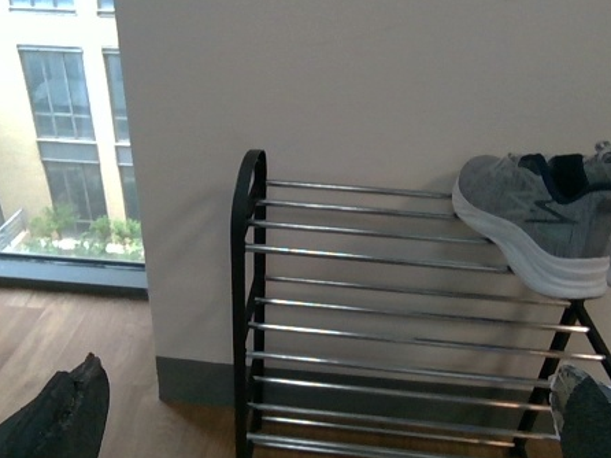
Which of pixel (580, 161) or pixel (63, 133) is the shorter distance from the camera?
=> Pixel (580, 161).
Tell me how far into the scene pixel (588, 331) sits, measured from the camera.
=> Approx. 71.7 centimetres.
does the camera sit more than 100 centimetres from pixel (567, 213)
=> No.
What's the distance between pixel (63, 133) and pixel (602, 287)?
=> Approx. 110.4 centimetres.
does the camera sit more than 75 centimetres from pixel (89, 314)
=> Yes.
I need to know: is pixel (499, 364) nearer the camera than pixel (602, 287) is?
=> No.
